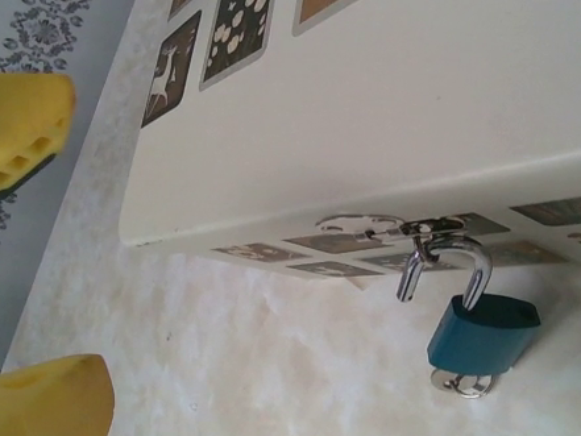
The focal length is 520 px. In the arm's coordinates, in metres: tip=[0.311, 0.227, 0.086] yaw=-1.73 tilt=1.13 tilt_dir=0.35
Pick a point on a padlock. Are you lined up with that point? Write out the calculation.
Padlock: at (477, 343)
Spot straight below the gripper: (567, 399)
Offset right in the picture ~ -0.009 m
Offset up in the picture ~ 0.013 m
Picture right, in the arm's axes = (cos(yaw), sin(yaw)) = (cos(-1.73), sin(-1.73)) = (-0.159, -0.987)
Picture up, in the arm's axes = (-sin(yaw), cos(yaw)) = (0.987, -0.159)
Move = offset right * picture right + offset up * picture up = -0.009 * (-0.159, -0.987) + 0.013 * (0.987, -0.159) = (0.014, 0.007) m
Goal = tip + move = (0.311, 0.227) + (0.014, 0.007) = (0.325, 0.234) m
Length of the move = sqrt(0.014**2 + 0.007**2) = 0.016 m
Lined up (within 0.02 m)? 0.016 < 0.02, so yes
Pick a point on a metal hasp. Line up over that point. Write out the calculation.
Metal hasp: at (427, 250)
Spot straight below the gripper: (567, 399)
Offset right in the picture ~ -0.003 m
Offset up in the picture ~ 0.030 m
Picture right, in the arm's axes = (cos(yaw), sin(yaw)) = (cos(-1.73), sin(-1.73)) = (-0.159, -0.987)
Picture up, in the arm's axes = (-sin(yaw), cos(yaw)) = (0.987, -0.159)
Move = offset right * picture right + offset up * picture up = -0.003 * (-0.159, -0.987) + 0.030 * (0.987, -0.159) = (0.030, -0.002) m
Goal = tip + move = (0.311, 0.227) + (0.030, -0.002) = (0.341, 0.225) m
Length of the move = sqrt(0.030**2 + (-0.002)**2) = 0.030 m
Lined up already (within 0.02 m)? 0.030 >= 0.02, so no
